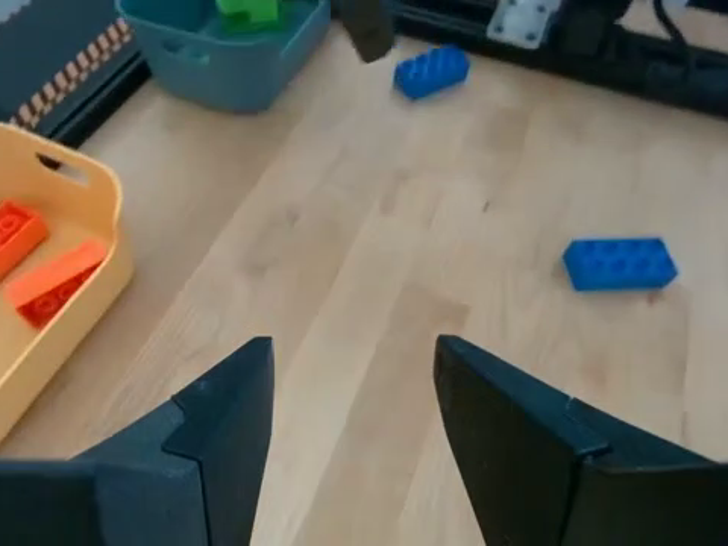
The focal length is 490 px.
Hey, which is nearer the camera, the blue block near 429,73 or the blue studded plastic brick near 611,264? The blue studded plastic brick
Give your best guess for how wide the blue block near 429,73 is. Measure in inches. 1.4 inches
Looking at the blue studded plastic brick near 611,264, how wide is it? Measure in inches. 1.3 inches
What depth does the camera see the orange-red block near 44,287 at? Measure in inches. 12.1 inches
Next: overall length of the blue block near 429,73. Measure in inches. 2.8 inches
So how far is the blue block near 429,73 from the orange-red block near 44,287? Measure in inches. 14.1 inches
